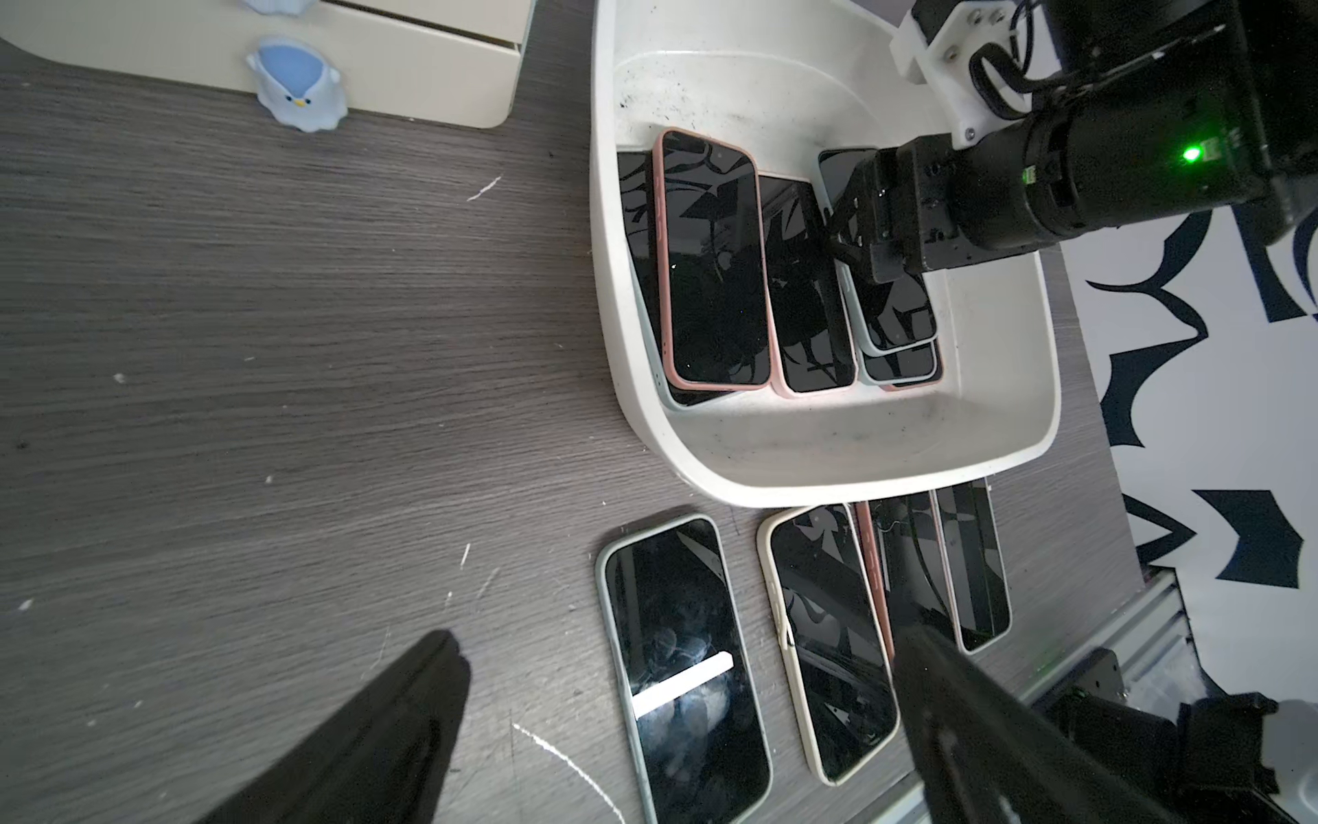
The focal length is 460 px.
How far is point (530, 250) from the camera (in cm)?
24.8
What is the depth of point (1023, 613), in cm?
40.5
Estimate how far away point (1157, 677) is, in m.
0.495
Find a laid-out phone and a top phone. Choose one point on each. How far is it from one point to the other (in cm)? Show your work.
Laid-out phone: at (697, 739), depth: about 24.3 cm
Top phone: at (716, 321), depth: about 27.4 cm
Offset in the image plane: about 21.2 cm
Depth offset = 27.4 - 24.3 = 3.1 cm
Straight-line distance = sqrt(offset in the image plane^2 + depth offset^2) = sqrt(21.2^2 + 3.1^2) = 21.4 cm
